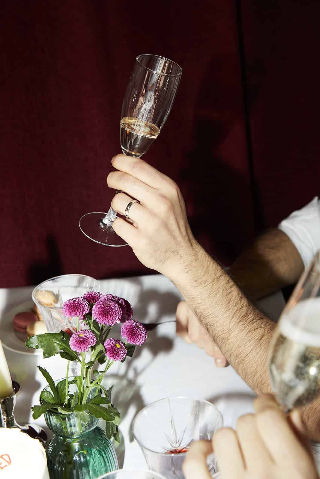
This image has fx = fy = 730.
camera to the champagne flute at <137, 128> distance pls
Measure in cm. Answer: 77.5 cm
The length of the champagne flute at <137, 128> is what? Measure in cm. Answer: 20.7 cm
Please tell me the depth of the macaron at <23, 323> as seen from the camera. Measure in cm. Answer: 89.1 cm
